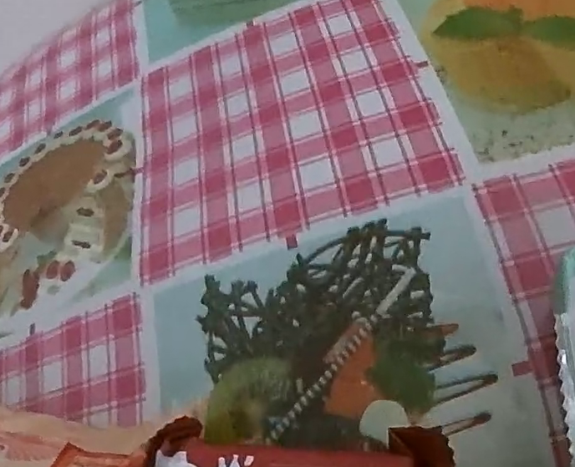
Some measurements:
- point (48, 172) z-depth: 247 mm
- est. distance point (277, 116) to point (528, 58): 100 mm
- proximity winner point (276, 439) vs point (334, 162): point (276, 439)
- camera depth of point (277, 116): 202 mm
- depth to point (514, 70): 174 mm
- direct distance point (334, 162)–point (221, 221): 45 mm
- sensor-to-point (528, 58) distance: 175 mm
